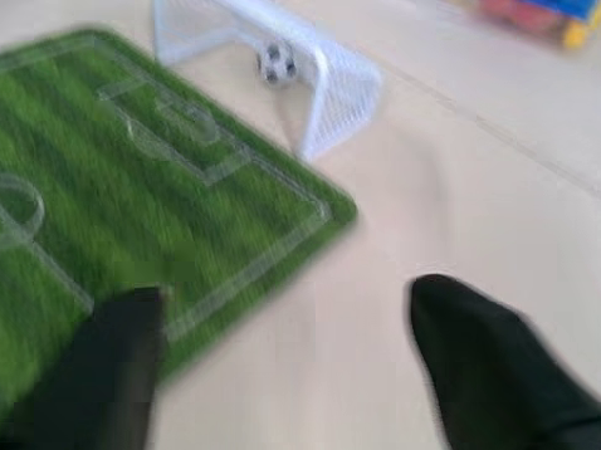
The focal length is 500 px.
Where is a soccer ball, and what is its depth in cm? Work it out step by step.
Location: (277, 60)
Opposite edges: (270, 43), (282, 85)
Size in pixels = √((282 − 270)² + (85 − 43)²) = 44 px
Real size ≈ 2.5 cm
Depth = focal length × real size / size in pixels = 500 × 2.5 / 44 = 28.4 cm
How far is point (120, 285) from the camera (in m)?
0.18
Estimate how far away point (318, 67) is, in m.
0.20
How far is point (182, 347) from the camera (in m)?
0.17
